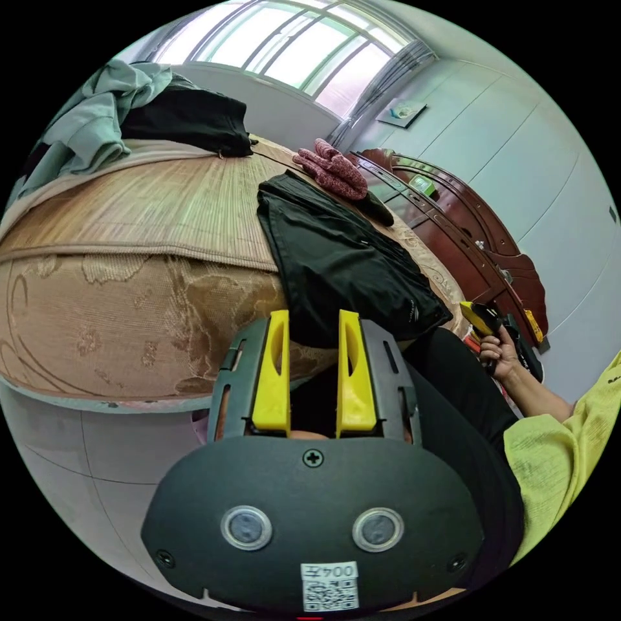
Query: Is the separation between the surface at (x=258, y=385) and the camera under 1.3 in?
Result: No.
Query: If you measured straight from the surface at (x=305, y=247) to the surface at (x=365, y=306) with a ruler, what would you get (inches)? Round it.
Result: Around 5 in.
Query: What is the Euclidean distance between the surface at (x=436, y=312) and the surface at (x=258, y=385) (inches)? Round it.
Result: Around 19 in.
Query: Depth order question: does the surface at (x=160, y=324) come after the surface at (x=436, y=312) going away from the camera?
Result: No.
